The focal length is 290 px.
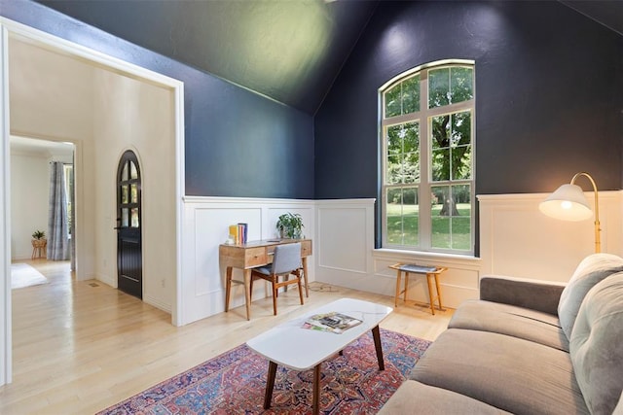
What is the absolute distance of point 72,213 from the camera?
4.88m

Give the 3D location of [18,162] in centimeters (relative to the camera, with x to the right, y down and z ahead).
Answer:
(-658, -101, 663)

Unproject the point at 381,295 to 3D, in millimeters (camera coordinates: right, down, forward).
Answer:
(901, 1147, 3814)

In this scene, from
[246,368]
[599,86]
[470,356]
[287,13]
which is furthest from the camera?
[287,13]

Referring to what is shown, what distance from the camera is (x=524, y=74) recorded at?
2924 millimetres

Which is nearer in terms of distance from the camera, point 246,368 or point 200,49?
point 246,368

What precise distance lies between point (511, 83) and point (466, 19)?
93cm

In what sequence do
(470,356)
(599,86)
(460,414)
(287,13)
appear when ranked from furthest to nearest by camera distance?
1. (287,13)
2. (599,86)
3. (470,356)
4. (460,414)

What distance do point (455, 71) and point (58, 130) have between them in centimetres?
549

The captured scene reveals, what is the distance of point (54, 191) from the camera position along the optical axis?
21.8 feet

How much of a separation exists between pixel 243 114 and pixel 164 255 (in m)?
1.87

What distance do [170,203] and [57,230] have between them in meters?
5.45

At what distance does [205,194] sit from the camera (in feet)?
10.4

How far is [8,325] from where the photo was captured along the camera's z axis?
6.35 ft

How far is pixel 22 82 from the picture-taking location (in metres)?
4.06

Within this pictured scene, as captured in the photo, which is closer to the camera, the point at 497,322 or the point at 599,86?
the point at 497,322

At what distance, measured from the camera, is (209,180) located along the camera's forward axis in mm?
3203

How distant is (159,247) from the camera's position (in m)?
3.36

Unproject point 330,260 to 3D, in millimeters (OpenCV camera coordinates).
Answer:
(283, 799, 4398)

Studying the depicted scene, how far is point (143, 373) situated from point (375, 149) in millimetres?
3395

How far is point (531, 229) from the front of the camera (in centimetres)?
287

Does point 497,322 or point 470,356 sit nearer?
point 470,356

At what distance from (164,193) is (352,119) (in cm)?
262
